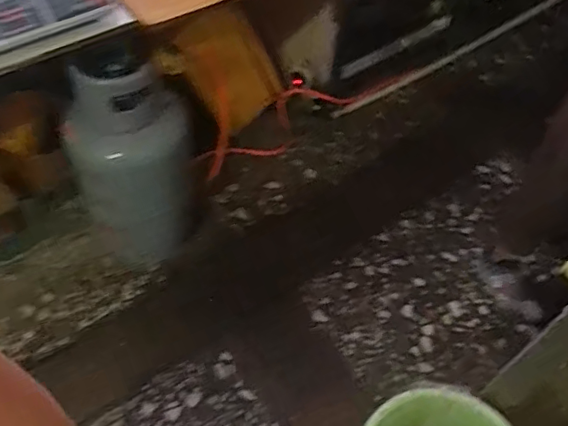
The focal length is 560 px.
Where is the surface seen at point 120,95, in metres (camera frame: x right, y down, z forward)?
(-0.341, -0.245, 1.160)

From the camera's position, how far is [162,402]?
1357mm

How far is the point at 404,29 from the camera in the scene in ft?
6.469

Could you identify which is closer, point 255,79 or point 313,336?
point 313,336

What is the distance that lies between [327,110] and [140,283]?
2.850ft

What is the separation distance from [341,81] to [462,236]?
2.302 feet

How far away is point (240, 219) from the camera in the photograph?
171.2 cm

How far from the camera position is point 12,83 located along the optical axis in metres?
1.212

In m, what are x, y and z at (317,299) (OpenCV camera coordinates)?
(0.093, 0.241, 1.562)

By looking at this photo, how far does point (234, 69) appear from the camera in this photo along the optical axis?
177.2 cm

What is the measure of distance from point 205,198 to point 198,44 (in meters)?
0.446

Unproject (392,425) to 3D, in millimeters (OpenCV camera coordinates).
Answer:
(218, 427, 1127)

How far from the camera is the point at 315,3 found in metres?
1.678

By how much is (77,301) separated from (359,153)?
100.5 centimetres

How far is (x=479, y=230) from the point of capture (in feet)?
5.581

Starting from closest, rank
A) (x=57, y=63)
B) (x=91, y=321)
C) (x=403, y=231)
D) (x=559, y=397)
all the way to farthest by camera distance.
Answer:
(x=559, y=397) < (x=57, y=63) < (x=91, y=321) < (x=403, y=231)

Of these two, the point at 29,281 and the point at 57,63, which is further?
the point at 29,281

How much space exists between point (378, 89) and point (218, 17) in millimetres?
778

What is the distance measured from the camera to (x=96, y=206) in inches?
62.77

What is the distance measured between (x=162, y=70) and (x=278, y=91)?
718 mm

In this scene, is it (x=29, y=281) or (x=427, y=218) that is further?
(x=427, y=218)

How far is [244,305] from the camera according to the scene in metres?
1.580

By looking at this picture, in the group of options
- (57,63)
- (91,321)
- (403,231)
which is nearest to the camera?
(57,63)
